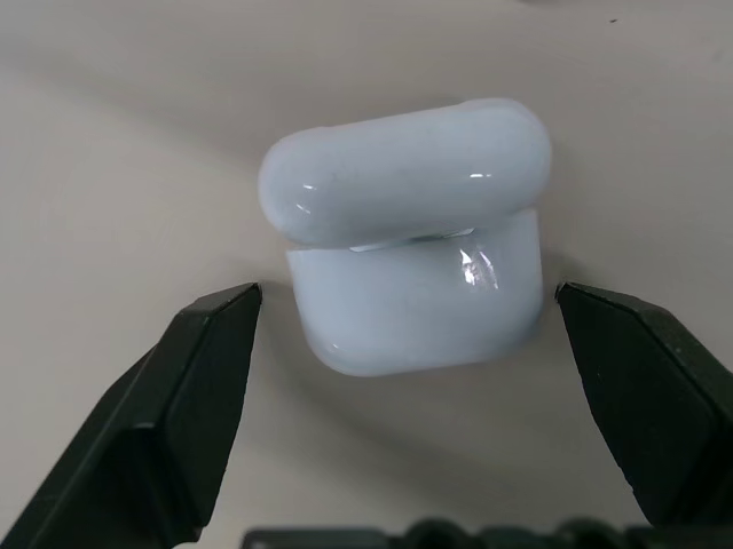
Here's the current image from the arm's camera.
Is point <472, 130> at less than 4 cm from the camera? no
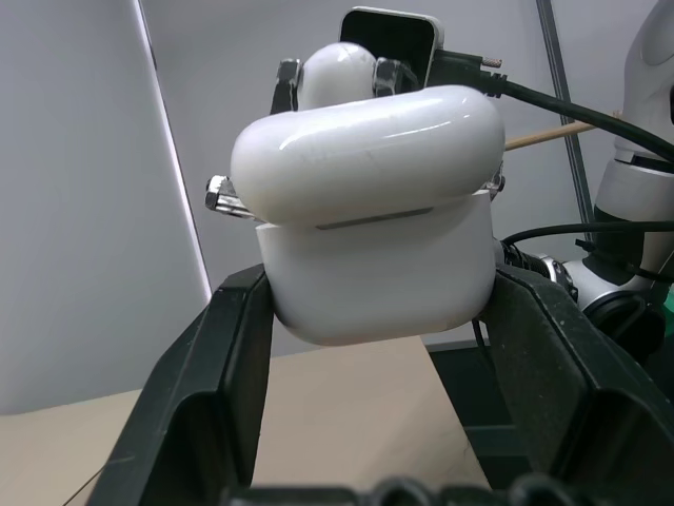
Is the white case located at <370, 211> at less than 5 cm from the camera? no
